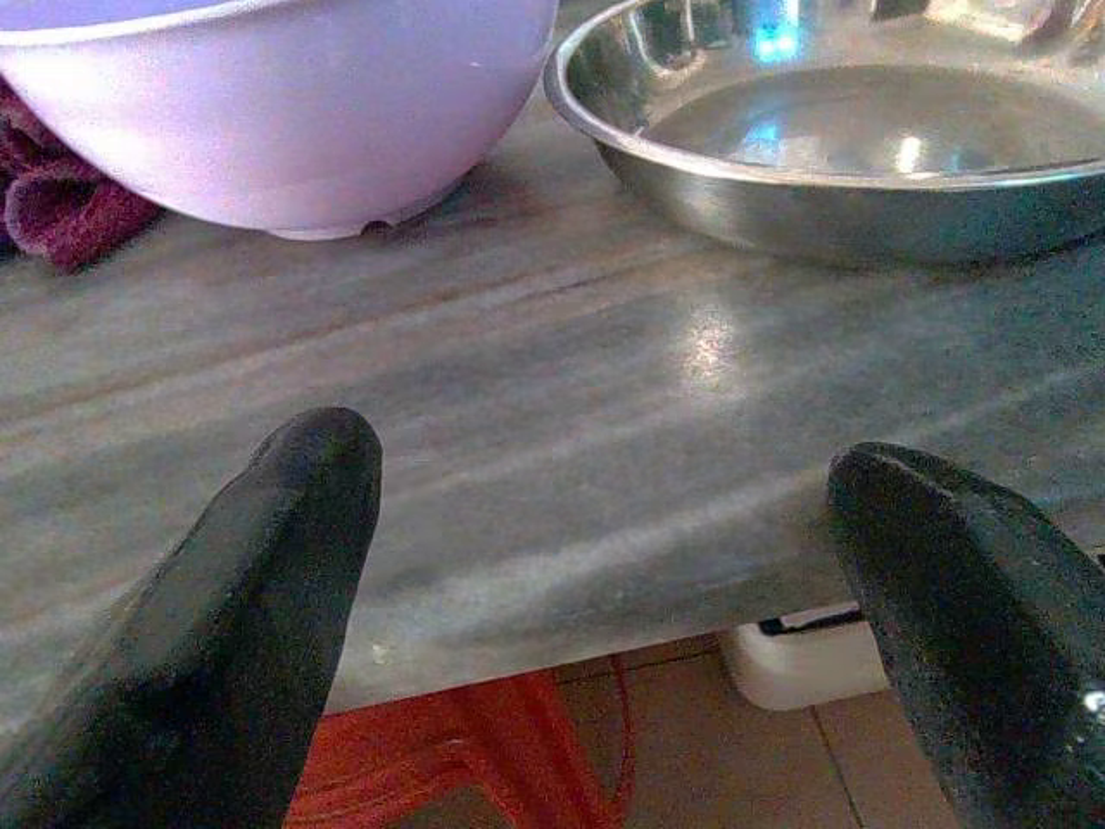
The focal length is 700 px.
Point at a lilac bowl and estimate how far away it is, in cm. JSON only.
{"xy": [294, 120], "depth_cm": 13.7}
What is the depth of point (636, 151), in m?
0.14
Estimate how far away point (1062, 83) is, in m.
0.18
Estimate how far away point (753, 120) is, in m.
0.20
